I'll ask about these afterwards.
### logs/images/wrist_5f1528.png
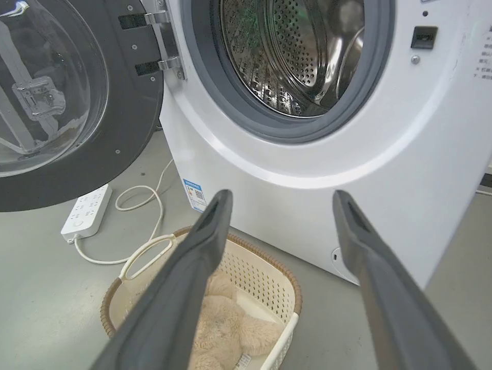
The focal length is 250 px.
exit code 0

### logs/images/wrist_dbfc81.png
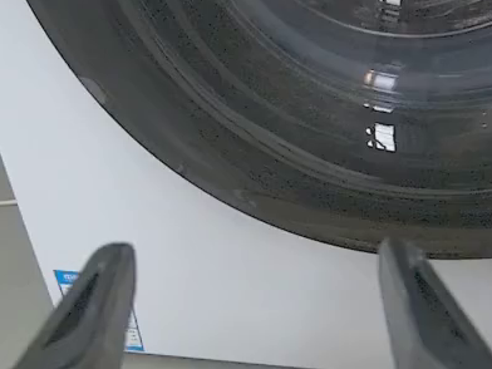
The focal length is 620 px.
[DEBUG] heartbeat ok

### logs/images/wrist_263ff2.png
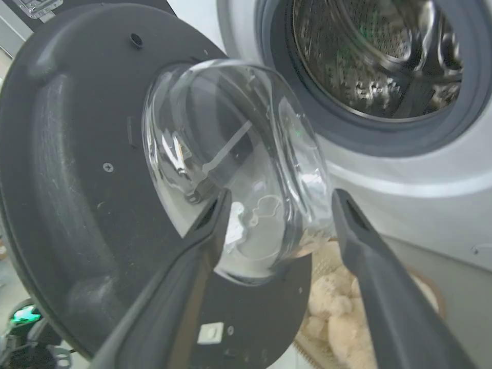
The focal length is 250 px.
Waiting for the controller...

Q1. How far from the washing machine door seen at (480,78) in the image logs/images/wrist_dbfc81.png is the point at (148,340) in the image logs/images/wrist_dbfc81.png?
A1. 0.386 meters

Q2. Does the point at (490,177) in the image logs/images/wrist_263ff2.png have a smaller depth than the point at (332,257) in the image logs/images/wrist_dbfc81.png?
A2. yes

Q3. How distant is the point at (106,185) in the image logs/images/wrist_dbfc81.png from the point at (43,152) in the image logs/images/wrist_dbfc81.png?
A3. 0.051 meters

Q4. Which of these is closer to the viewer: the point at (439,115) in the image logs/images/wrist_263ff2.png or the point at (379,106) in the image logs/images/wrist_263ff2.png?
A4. the point at (439,115) in the image logs/images/wrist_263ff2.png

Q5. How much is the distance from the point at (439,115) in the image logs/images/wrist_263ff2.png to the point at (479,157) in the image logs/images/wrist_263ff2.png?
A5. 0.081 meters

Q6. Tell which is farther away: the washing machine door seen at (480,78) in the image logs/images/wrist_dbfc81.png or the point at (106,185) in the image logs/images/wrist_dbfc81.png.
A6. the point at (106,185) in the image logs/images/wrist_dbfc81.png

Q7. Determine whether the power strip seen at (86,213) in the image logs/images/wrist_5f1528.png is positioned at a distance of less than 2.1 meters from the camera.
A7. yes

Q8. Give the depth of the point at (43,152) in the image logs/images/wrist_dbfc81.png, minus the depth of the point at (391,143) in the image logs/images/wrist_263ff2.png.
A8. 0.073 meters

